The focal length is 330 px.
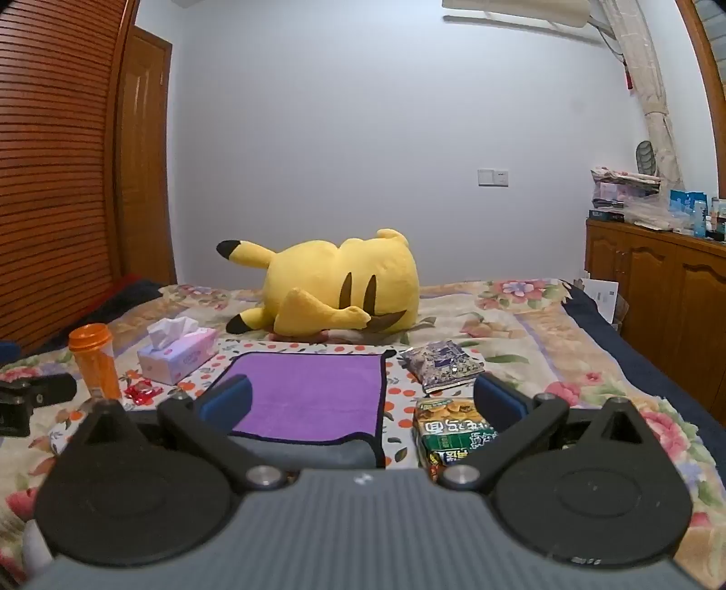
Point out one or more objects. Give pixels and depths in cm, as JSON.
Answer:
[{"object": "red wrapper", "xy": [143, 390], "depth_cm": 47.3}]

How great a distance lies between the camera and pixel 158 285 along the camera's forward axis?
1085 mm

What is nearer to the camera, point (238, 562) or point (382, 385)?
point (238, 562)

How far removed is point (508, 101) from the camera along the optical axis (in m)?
1.513

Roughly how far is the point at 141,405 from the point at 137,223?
1.611 m

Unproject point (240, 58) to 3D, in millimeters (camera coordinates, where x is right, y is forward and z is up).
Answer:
(-763, 1593, 1475)

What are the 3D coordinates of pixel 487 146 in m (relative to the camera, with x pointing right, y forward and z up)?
(0.665, 1.605, 0.813)

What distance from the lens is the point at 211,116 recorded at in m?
1.714

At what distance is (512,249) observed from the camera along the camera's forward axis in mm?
1732

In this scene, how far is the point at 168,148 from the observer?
1.794 metres

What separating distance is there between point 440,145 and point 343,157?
52.6cm

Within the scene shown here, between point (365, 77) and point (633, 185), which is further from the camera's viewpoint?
point (365, 77)

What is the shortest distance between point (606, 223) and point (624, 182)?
25.0 centimetres

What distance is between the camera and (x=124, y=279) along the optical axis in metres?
0.940

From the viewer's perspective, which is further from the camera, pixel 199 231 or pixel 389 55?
pixel 199 231

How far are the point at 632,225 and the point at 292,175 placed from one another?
1.792 m

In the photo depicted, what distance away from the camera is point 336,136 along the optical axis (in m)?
1.688

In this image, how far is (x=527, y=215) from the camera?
5.481 ft
